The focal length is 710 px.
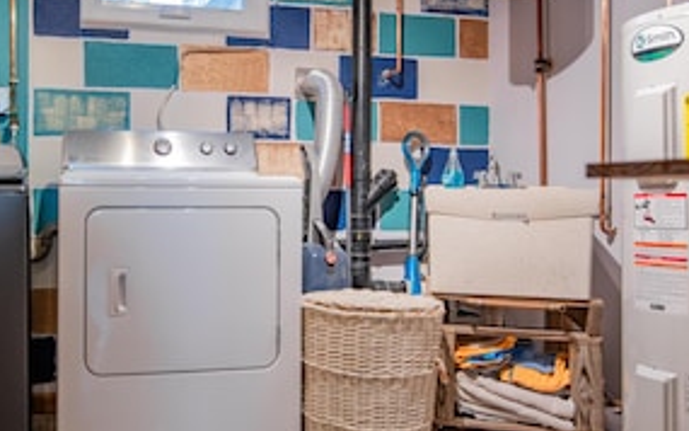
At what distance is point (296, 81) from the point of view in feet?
10.3

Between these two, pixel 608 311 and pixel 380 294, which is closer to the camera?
pixel 380 294

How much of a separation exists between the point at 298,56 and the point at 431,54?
671mm

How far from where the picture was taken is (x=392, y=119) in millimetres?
3351

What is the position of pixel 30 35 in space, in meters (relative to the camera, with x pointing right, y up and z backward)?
(-1.29, 0.74, -2.68)

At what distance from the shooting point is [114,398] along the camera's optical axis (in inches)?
84.0

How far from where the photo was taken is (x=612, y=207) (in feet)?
9.69

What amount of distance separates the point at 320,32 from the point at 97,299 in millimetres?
1677

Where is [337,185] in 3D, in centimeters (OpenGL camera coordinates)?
(-5, 14, -319)

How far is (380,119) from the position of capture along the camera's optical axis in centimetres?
333

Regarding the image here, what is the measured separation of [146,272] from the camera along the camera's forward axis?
216cm

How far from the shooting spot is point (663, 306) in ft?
6.67

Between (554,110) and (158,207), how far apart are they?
6.16ft

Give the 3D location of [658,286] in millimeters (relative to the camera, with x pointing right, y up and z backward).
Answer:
(789, -178, -2043)

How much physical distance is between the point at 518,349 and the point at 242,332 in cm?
106

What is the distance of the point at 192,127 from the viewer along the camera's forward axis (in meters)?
2.95

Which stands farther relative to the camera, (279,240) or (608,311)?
(608,311)

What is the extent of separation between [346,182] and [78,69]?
126 centimetres

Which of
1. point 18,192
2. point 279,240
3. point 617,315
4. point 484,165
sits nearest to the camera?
point 18,192

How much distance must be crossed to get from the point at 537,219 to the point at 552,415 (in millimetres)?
634

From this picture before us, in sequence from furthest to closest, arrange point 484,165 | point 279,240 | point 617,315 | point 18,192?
point 484,165
point 617,315
point 279,240
point 18,192

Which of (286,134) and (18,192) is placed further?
(286,134)

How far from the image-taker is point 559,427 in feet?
8.18
